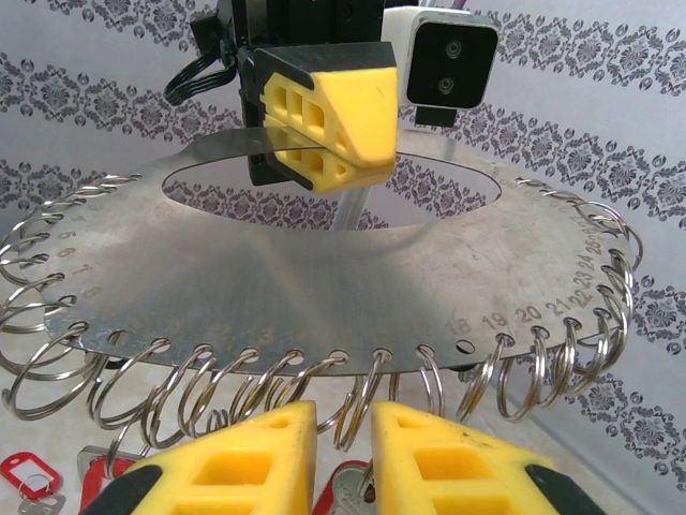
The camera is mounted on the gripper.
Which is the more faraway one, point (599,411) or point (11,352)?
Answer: point (599,411)
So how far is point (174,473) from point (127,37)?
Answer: 66.5 cm
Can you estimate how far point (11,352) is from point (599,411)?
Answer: 68.9 cm
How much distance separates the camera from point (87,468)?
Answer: 32.6 cm
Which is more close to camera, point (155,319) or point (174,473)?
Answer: point (174,473)
